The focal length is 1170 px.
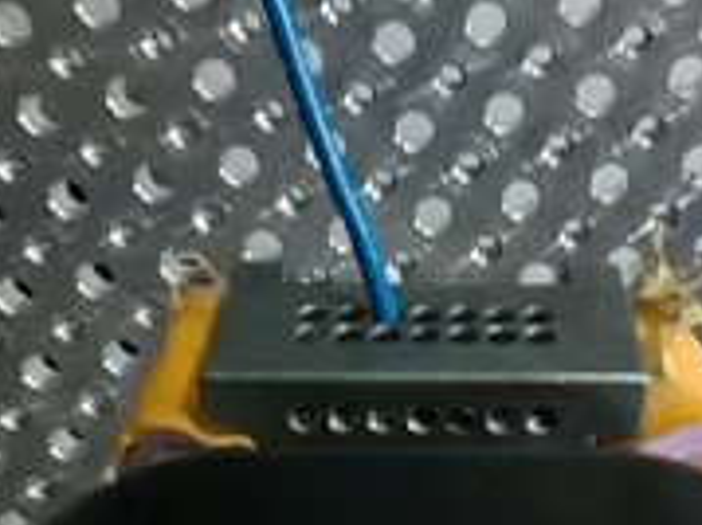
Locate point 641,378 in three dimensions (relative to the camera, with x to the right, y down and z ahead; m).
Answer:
(0.028, 0.011, 0.113)

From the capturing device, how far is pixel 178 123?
0.860ft

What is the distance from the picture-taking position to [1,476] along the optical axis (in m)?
0.298

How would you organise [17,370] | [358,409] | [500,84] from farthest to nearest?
1. [17,370]
2. [500,84]
3. [358,409]

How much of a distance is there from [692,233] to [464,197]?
0.169 ft

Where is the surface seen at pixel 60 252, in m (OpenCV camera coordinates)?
(-0.067, -0.002, 0.276)

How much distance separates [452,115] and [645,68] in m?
0.042

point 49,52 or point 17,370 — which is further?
point 17,370

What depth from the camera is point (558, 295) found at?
126mm

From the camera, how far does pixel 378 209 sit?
26.4cm

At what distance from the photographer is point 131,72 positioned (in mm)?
259

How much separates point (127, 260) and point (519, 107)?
97 millimetres

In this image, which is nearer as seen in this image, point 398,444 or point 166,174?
point 398,444

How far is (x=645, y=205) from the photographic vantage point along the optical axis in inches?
10.13

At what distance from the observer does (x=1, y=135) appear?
0.876ft

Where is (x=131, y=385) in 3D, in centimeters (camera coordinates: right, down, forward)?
(-5.3, 3.0, 28.6)

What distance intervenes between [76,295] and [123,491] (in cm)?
19.9

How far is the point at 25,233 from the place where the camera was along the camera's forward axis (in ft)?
0.901

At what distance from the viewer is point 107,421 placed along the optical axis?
29.0 centimetres

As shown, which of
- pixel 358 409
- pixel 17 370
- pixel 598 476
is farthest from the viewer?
pixel 17 370

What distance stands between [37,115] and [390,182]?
0.080 m

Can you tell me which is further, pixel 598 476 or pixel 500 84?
pixel 500 84
